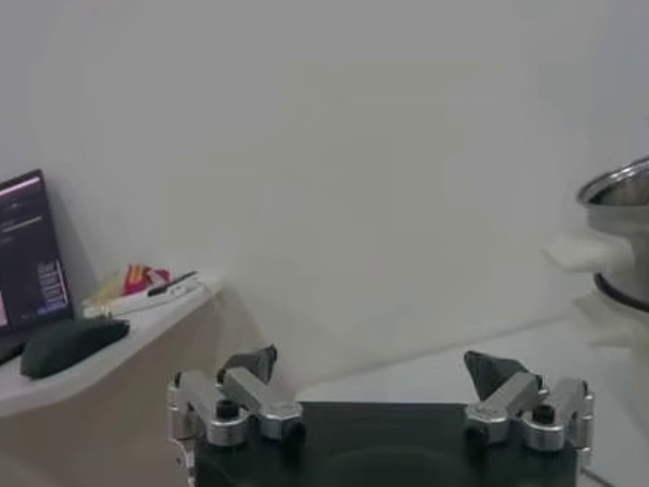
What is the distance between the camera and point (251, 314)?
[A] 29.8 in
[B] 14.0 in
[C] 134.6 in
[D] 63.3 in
[A]
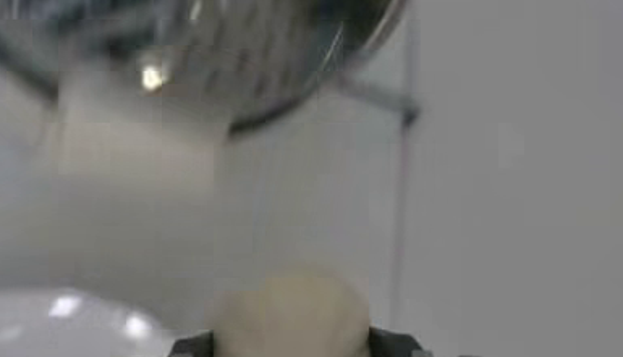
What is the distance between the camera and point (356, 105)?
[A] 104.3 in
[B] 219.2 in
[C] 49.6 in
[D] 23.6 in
[D]
